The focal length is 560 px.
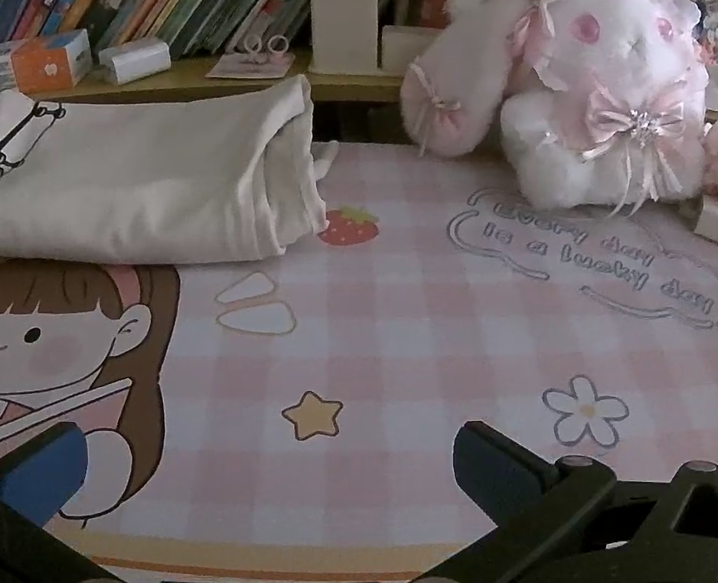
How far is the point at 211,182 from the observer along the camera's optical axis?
12.09 inches

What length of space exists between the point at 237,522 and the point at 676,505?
16.9cm

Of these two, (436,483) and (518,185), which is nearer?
(436,483)

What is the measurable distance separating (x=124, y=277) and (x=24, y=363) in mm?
78

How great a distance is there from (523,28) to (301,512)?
1.002 feet

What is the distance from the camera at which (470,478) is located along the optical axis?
121mm

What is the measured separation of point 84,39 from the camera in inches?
17.13

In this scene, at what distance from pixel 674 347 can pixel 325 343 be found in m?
0.191

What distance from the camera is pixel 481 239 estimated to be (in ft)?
1.115

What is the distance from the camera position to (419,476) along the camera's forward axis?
0.223 meters

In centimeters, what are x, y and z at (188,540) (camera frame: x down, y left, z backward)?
(9.4, 6.1, -19.4)

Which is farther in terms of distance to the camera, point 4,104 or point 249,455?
point 4,104

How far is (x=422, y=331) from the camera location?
11.14 inches

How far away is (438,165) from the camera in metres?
0.403

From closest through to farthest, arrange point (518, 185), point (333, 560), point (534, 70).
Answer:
point (333, 560)
point (534, 70)
point (518, 185)

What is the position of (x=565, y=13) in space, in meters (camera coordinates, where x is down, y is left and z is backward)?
(-0.170, -0.134, -0.311)

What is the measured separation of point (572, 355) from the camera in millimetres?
274

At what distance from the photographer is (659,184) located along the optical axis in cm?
33.4

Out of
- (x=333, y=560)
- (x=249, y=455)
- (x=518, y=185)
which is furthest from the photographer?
(x=518, y=185)

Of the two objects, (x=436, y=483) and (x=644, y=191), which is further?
(x=644, y=191)

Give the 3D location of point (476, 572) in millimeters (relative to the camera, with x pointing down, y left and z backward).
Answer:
(34, -15, -62)

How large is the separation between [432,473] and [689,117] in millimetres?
295

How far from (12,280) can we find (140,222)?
0.094 meters
